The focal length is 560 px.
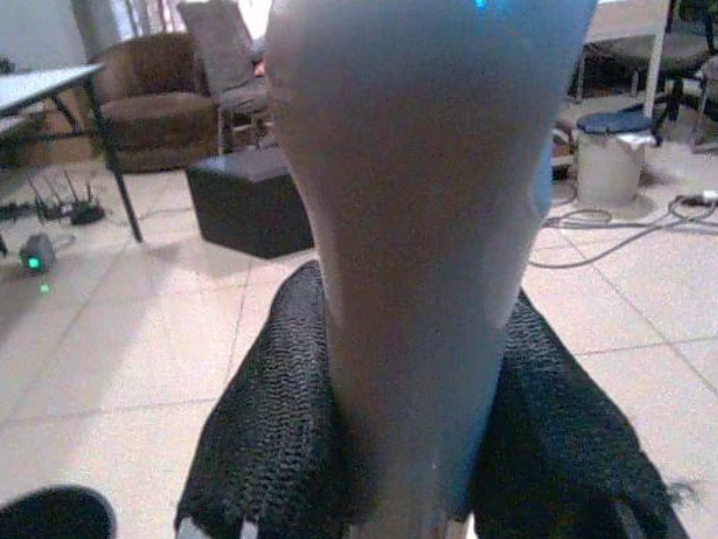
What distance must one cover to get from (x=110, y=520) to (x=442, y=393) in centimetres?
81.1

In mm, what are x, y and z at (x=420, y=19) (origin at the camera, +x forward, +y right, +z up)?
(62, 7, 28)

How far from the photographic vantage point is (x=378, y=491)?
2.61 inches

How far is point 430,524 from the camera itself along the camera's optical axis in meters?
0.076

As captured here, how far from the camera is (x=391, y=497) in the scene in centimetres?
6.7

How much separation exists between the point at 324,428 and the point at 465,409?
0.016 metres

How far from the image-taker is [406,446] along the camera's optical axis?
0.205 ft

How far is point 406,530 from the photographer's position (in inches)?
2.93

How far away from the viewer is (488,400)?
6.6 cm

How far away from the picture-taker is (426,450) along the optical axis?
6.4cm

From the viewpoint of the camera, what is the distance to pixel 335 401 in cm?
6.2

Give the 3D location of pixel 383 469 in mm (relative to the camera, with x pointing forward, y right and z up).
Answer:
(64, 3, -23)

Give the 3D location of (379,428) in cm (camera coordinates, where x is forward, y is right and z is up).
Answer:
(6.1, 0.2, -1.7)

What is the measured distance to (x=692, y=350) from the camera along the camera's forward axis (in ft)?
4.050
